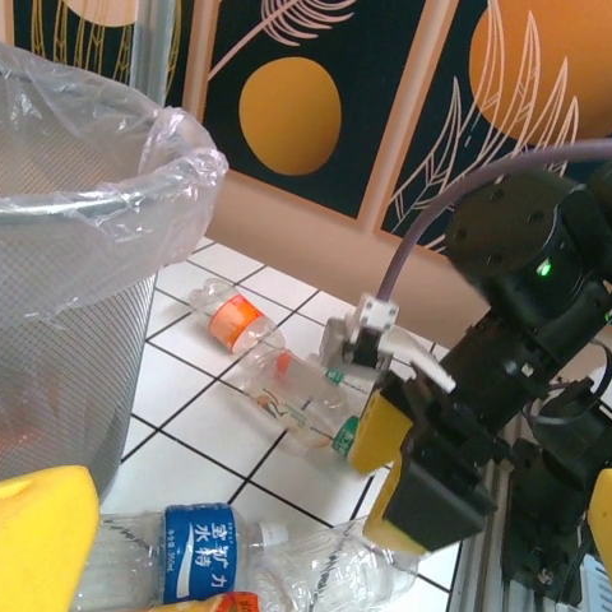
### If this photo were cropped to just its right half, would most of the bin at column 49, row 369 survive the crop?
no

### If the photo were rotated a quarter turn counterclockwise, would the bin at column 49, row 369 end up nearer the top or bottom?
bottom

